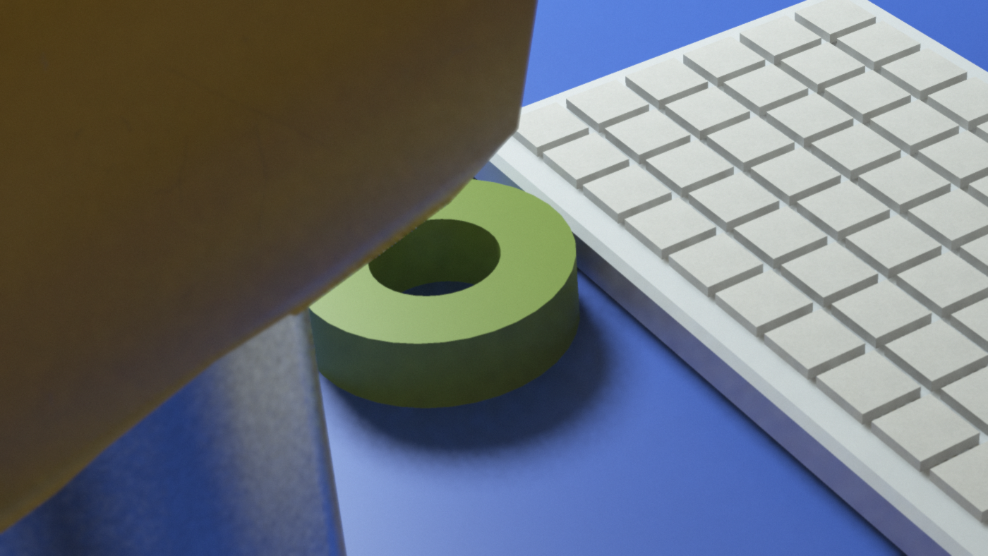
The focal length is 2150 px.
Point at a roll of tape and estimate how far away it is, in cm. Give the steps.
Location: (464, 326)
Opposite edges: (355, 395), (569, 227)
Size in the image = sqrt((569 - 355)^2 + (395 - 227)^2) = 272 px
Physical size ≈ 6.7 cm
Distance = focal length * physical size / size in the image = 2150 * 6.7 / 272 = 53.0 cm
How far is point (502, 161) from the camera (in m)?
0.56
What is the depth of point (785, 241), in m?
0.51
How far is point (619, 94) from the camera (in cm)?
57.3
